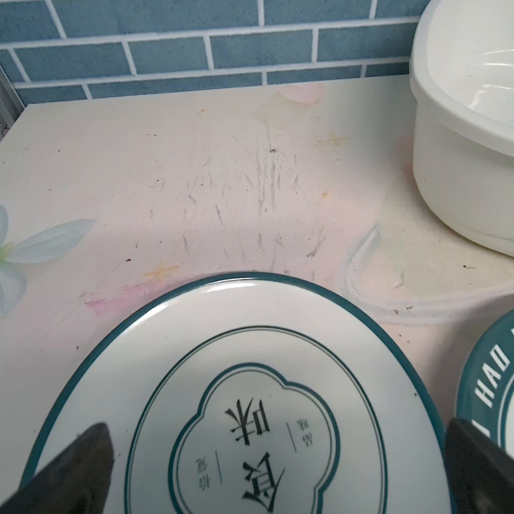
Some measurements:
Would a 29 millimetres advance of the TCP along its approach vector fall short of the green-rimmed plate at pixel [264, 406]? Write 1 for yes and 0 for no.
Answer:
1
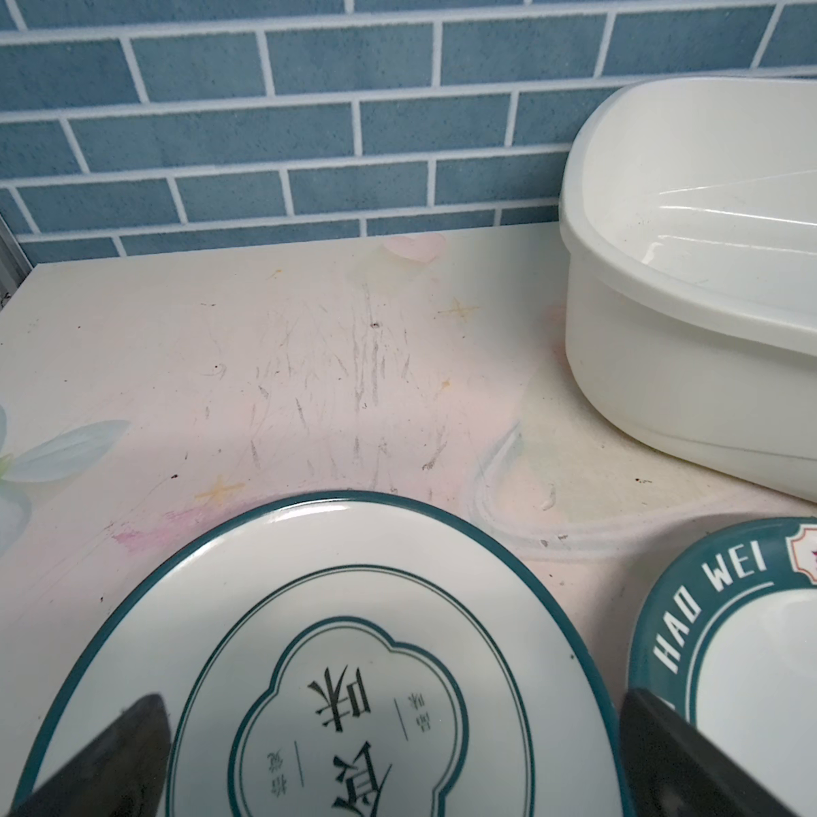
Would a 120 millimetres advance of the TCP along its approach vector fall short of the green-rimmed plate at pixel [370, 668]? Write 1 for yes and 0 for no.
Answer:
0
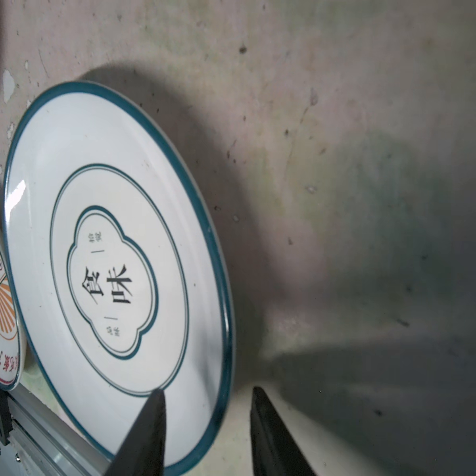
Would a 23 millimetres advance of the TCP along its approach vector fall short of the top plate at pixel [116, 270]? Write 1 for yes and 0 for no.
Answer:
1
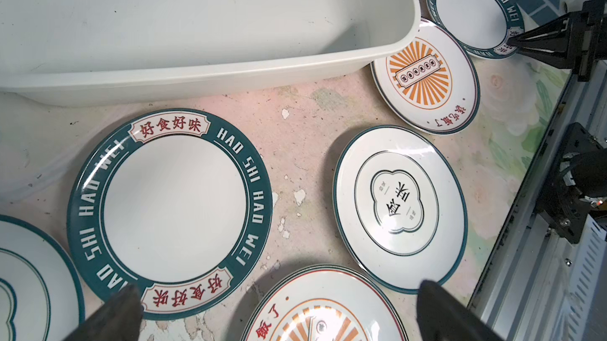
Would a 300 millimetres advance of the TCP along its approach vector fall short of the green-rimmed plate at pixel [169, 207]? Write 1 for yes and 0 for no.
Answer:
0
